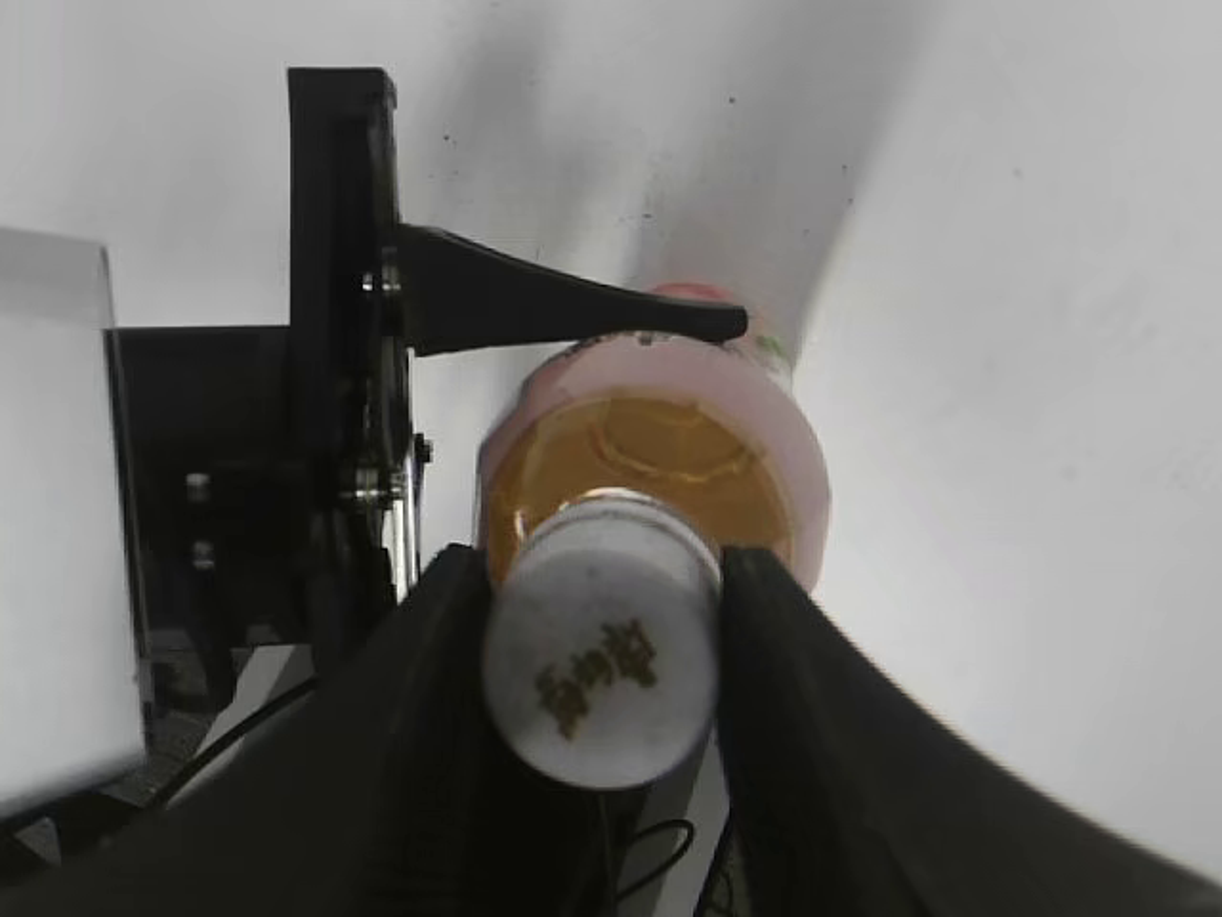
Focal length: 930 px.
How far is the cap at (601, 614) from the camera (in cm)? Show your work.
Actual span ≈ 3.6 cm
Edges: (595, 790), (606, 494)
Span in the image = √((606 - 595)² + (790 - 494)²) = 296 px
Depth = focal length × actual span / span in the image = 930 × 3.6 / 296 = 11.3 cm
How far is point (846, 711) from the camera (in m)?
0.081
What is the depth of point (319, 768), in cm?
7.3
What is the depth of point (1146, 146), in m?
0.287
